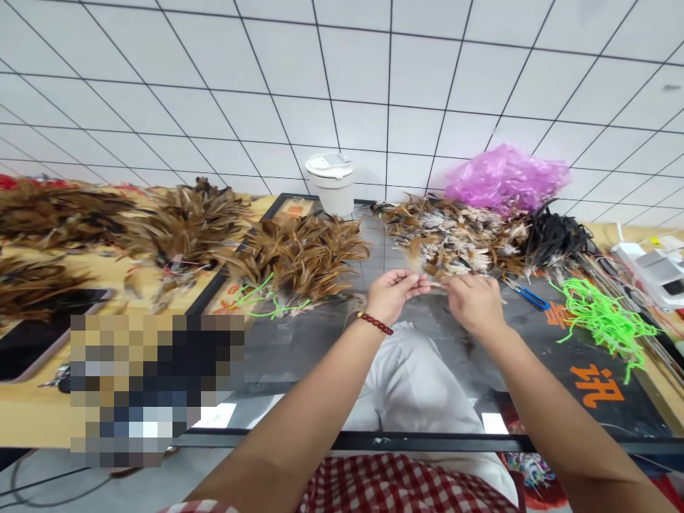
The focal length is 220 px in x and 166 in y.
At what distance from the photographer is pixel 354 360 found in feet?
0.959

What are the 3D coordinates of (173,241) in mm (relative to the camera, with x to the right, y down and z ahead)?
(-282, -33, 493)

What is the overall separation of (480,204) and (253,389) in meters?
0.536

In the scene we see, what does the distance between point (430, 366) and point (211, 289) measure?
1.404ft

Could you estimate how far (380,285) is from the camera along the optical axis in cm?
34.6

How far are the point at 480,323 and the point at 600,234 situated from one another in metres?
0.572

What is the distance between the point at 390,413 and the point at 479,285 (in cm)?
35.1

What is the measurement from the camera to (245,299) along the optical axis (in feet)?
1.430

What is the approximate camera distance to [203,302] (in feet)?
1.464

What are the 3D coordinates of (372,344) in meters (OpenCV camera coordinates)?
(0.043, 0.161, 0.306)

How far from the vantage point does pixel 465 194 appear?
405mm

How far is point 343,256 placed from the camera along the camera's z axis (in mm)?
439

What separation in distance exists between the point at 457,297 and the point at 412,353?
20.9cm

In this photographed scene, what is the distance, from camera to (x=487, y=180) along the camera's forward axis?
0.341 metres

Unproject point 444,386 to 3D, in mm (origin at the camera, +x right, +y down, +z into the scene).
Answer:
(181, 313, 368)

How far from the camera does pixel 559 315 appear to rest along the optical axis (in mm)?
316

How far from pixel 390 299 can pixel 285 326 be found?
1.014 meters

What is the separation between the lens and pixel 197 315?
17.05 inches

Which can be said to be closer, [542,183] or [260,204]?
[542,183]
